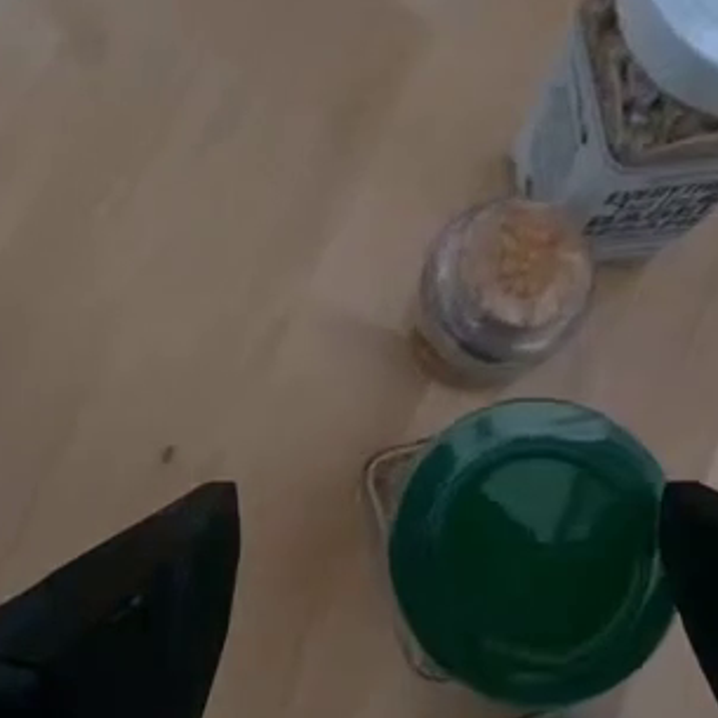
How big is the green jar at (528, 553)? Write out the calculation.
Physical size ≈ 4.2 cm
Edge pixels: (517, 400), (539, 706)
Size in pixels = √((539 − 517)² + (706 − 400)²) = 307 px
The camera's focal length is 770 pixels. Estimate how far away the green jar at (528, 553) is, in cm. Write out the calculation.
Distance from the camera = focal length × physical size ÷ size in pixels = 770 × 4.2 ÷ 307 = 10.5 cm
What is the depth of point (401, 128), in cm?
22.6
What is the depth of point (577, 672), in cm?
10.5
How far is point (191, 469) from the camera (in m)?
0.208
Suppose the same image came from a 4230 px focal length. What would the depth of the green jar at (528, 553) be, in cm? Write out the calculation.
Distance from the camera = focal length × physical size ÷ size in pixels = 4230 × 4.2 ÷ 307 = 57.9 cm
